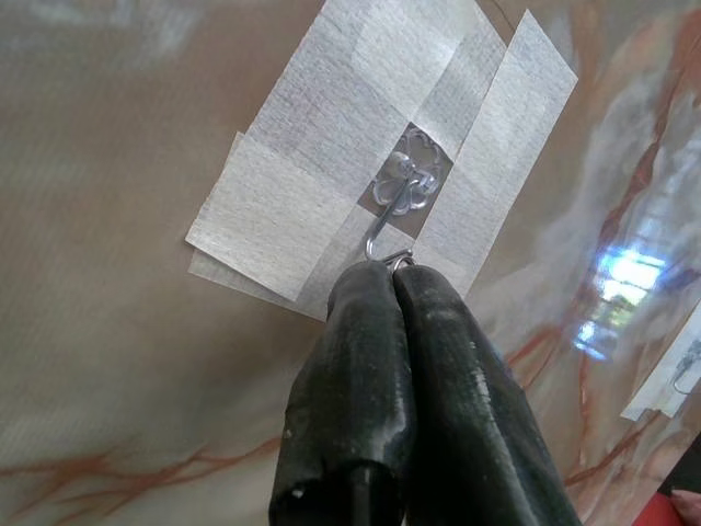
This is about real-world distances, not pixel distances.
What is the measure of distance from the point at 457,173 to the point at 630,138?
0.312 ft

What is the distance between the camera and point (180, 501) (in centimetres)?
12.6

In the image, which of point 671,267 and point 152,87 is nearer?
point 152,87

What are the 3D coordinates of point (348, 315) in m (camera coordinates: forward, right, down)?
(0.078, 0.000, 0.011)

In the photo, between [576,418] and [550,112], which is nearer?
[550,112]

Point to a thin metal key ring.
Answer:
(390, 258)

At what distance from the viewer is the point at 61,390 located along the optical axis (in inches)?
3.78

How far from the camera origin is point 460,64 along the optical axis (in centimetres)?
11.7

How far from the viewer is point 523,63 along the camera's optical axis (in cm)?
12.8

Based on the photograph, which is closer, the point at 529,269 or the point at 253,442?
the point at 253,442

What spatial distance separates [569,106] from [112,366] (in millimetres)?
155

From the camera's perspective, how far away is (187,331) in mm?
106

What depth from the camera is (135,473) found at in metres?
0.11

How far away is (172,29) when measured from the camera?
81 mm

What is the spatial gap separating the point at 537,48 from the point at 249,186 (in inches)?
3.74

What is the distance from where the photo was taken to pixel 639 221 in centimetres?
20.3

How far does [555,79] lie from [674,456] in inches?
17.76

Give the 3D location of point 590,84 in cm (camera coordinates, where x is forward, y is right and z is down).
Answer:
(14.9, 8.3, -5.8)
